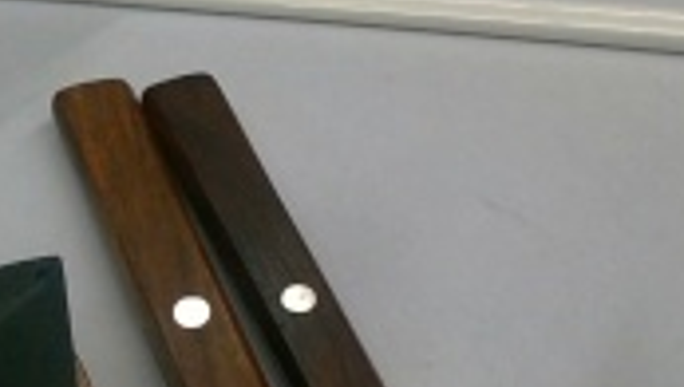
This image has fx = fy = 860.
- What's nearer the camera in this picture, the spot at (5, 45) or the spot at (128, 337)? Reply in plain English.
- Going with the spot at (128, 337).
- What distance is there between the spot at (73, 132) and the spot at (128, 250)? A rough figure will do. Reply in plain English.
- It's about 3 centimetres.
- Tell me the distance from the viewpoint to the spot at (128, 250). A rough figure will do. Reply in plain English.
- The depth is 15 centimetres.
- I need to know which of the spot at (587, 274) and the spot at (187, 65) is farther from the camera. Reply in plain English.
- It would be the spot at (187, 65).
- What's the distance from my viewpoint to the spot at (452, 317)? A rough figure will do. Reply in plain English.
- It's about 16 centimetres away.
